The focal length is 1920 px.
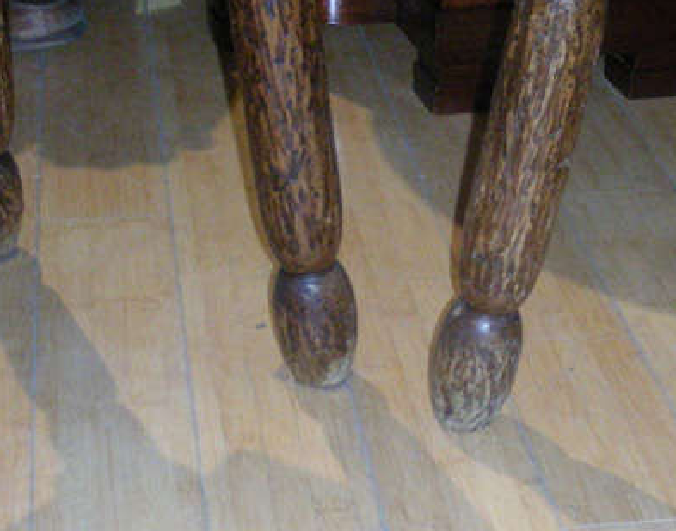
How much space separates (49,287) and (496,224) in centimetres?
42

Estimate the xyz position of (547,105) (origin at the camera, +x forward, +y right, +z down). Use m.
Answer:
(1.11, 0.12, -0.09)

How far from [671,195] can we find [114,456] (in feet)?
1.95

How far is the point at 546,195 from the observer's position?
1.14 m

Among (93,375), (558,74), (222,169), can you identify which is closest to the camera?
(558,74)

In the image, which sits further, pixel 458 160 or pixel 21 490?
pixel 458 160

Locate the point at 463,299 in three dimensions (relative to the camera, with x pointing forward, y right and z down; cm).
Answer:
(121, 8, 2)

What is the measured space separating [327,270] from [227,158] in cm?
43

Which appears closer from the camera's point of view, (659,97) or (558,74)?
(558,74)

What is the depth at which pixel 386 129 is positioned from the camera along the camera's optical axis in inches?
67.9

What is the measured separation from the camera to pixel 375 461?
122 centimetres

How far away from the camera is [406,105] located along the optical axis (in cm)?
178

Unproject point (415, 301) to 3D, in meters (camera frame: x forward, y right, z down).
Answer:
(1.42, 0.06, 0.03)

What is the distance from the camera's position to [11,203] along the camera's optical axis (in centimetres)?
144

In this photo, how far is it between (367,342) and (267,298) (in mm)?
96

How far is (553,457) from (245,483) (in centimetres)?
20

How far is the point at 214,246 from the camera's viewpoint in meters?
1.50

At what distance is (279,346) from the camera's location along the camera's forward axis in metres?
1.34

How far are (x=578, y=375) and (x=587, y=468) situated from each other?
0.38ft

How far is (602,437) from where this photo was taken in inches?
49.0

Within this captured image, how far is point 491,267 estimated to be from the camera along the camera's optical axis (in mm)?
1164

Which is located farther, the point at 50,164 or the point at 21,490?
the point at 50,164

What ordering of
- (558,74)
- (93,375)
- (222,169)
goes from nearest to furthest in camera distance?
(558,74) → (93,375) → (222,169)
